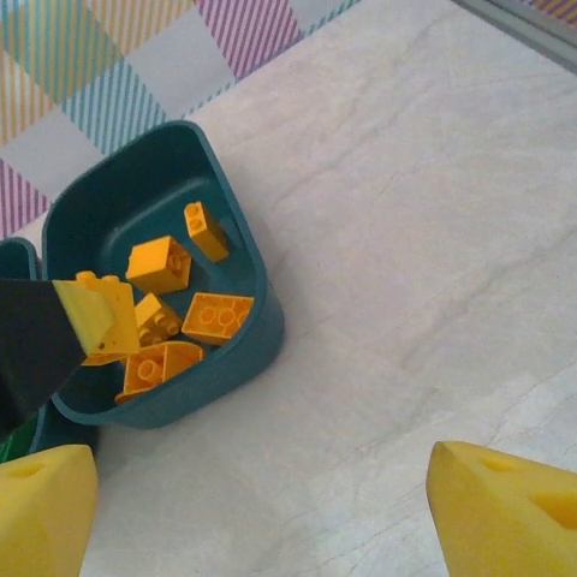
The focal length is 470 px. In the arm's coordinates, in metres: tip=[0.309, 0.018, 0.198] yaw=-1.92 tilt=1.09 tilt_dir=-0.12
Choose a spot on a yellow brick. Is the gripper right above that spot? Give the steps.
Yellow brick: pixel (206, 233)
Spot straight below the gripper: (413, 548)
Gap right in the picture ≈ -0.107 m
Gap up in the picture ≈ 0.212 m
Picture right, in the arm's axes = (cos(yaw), sin(yaw)) = (cos(-1.92), sin(-1.92)) = (-0.342, -0.940)
Picture up, in the arm's axes = (-sin(yaw), cos(yaw)) = (0.940, -0.342)
Move = gap right · picture right + gap up · picture up = -0.107 · (-0.342, -0.940) + 0.212 · (0.940, -0.342) = (0.236, 0.028) m
Goal = tip + move = (0.309, 0.018) + (0.236, 0.028) = (0.545, 0.046) m
Distance to move = √(0.236² + 0.028²) = 0.238 m
Lined up (within 0.02 m)? 0.238 ≥ 0.02, so no
